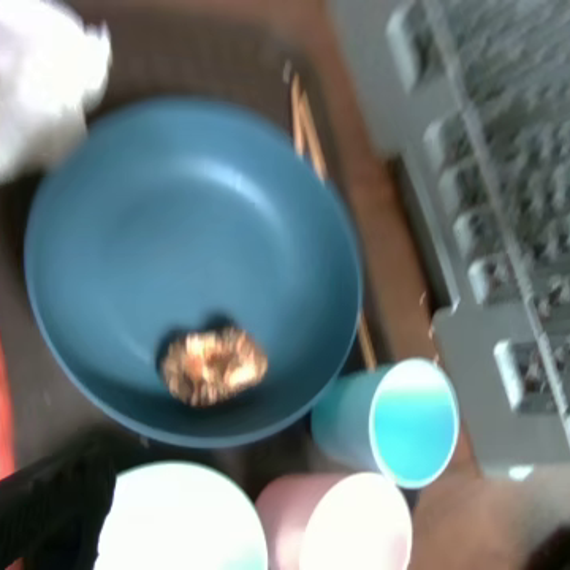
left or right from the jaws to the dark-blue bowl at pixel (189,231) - Left
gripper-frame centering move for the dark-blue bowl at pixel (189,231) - Left: 11.3 cm, then down: 4.6 cm
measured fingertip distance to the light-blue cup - 22.6 cm
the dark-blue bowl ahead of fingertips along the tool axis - 25.2 cm
